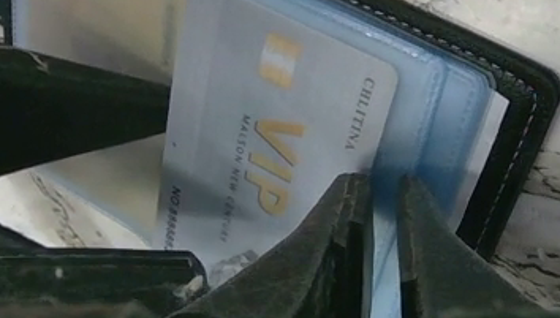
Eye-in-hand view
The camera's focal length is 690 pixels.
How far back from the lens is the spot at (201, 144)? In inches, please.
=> ~7.0 in
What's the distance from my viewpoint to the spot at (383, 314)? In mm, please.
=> ~171 mm
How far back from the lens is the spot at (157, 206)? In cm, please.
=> ~19.7 cm
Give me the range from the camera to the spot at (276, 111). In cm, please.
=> ~15.8 cm
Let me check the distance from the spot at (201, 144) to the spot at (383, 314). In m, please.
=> ~0.061 m
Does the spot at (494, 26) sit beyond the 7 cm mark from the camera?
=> yes
